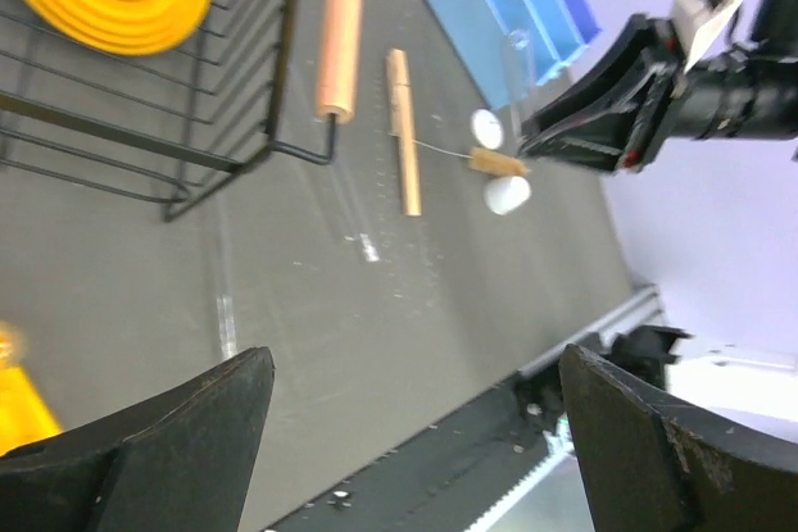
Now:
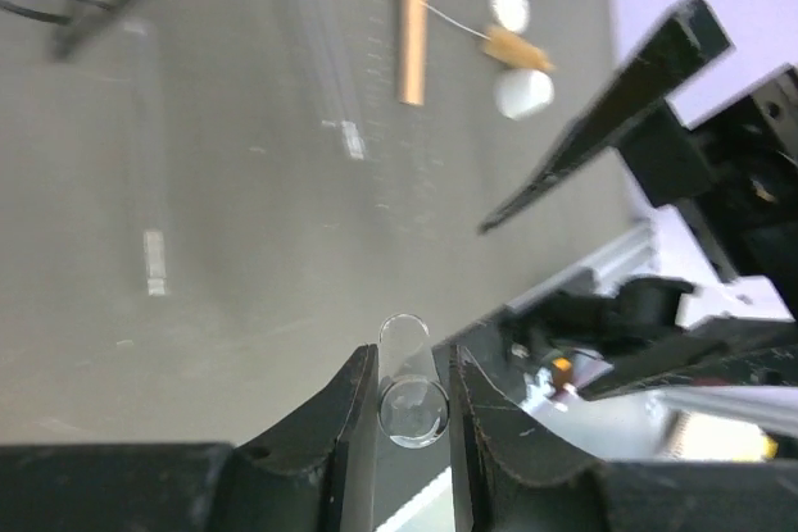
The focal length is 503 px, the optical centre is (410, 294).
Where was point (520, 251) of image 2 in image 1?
[524, 323]
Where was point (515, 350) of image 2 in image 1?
[530, 409]
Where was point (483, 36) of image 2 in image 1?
[466, 156]
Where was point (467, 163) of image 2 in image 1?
[466, 255]
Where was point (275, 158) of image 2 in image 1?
[311, 268]
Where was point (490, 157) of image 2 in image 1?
[486, 247]
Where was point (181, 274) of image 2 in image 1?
hidden
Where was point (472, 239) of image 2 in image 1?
[479, 315]
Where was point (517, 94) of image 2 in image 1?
[502, 195]
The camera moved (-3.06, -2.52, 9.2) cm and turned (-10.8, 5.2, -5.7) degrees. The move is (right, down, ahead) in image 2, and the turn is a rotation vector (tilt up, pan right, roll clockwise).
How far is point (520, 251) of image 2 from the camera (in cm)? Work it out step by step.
In image 1: (524, 323)
Lens distortion: small
With the camera's turn undone = (524, 323) rotated by (10.8, -5.2, 5.7) degrees = (479, 237)
Disparity in x = 479 - 520 = -41 px
Pixels from centre = 479 - 410 = 69 px
Depth = (focal length × move right - pixels from centre × move ahead) / disparity = (503 × (-3.06) - 69 × 9.2) / (-41) = (-1539.18 - 634.8) / (-41) = -2173.98 / (-41) = 53.0 cm
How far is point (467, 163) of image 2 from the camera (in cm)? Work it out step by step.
In image 1: (466, 255)
Lens distortion: small
With the camera's turn undone = (466, 255) rotated by (10.8, -5.2, 5.7) degrees = (430, 161)
Disparity in x = 430 - 467 = -37 px
Pixels from centre = 430 - 410 = 20 px
Depth = (focal length × move right - pixels from centre × move ahead) / disparity = (503 × (-3.06) - 20 × 9.2) / (-37) = (-1539.18 - 184) / (-37) = -1723.18 / (-37) = 46.6 cm
